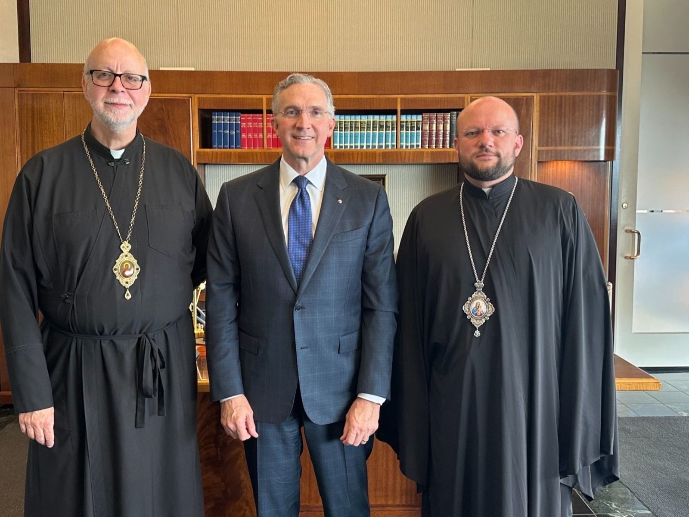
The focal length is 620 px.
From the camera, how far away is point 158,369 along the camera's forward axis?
1733mm

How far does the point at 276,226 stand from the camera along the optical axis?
1769mm

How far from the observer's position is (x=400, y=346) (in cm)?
201

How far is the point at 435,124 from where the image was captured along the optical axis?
4.62 metres

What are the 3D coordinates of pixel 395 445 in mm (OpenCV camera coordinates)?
(174, 634, 2113)

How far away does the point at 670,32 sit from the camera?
5.29 m

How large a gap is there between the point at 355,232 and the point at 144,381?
0.72 meters

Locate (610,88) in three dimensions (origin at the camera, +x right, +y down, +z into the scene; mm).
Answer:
(1956, -1247, 4612)

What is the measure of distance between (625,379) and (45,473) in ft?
7.31

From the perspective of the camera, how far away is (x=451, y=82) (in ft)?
14.9

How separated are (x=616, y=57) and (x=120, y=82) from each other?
183 inches

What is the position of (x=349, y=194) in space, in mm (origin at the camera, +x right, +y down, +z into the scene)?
(14, -190, 1834)

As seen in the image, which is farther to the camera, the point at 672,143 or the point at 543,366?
the point at 672,143

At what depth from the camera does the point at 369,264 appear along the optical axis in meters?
1.82

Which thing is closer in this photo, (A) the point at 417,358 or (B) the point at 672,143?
(A) the point at 417,358

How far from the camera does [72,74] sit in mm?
4278

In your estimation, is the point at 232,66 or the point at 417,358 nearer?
the point at 417,358

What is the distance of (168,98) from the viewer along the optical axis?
4.42 meters

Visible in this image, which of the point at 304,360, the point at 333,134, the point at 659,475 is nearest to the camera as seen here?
the point at 304,360

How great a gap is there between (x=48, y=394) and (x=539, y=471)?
146 cm

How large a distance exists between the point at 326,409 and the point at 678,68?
5000 millimetres

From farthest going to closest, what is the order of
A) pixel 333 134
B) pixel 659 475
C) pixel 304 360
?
pixel 333 134
pixel 659 475
pixel 304 360

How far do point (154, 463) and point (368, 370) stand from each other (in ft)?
2.21
